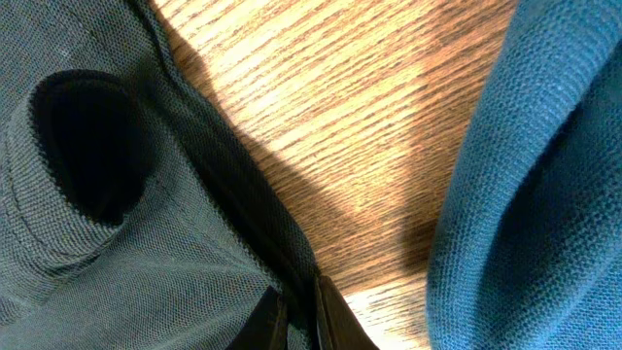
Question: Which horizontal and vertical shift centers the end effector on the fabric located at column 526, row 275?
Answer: 4.9 centimeters right and 2.1 centimeters up.

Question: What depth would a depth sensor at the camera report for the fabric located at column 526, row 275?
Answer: I'd say 7.0 centimeters.

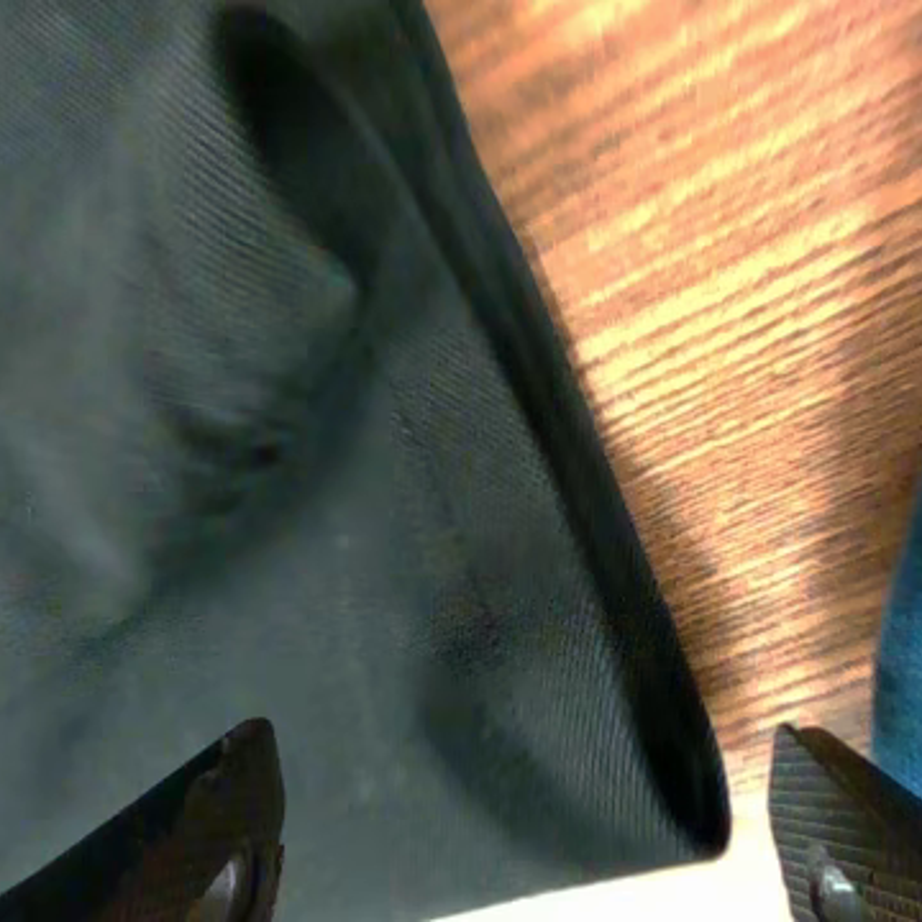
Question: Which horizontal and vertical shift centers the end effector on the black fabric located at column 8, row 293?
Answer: 7.8 centimeters left and 4.3 centimeters up.

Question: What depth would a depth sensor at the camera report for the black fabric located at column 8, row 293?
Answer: I'd say 11.9 centimeters.

